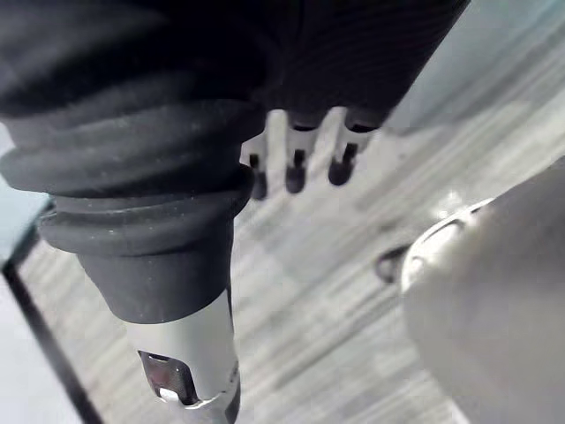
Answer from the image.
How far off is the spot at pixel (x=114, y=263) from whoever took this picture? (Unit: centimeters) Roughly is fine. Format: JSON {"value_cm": 6}
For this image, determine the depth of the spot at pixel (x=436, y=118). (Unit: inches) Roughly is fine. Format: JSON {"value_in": 22}
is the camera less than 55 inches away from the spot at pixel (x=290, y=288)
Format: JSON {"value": true}
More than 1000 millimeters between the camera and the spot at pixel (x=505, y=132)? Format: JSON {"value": false}
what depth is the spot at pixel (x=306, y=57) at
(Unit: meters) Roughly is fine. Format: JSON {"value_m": 0.09}
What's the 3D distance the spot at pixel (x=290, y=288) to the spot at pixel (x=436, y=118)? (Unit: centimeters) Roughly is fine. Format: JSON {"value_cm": 49}
